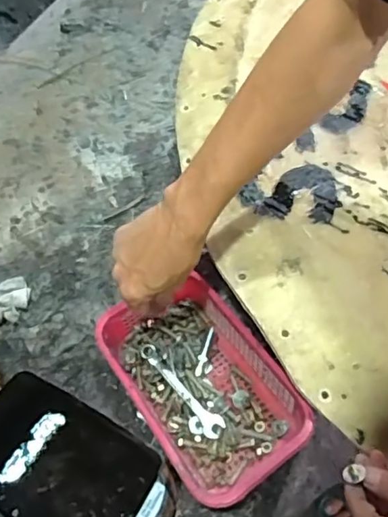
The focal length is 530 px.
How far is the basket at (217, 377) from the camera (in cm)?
53.7
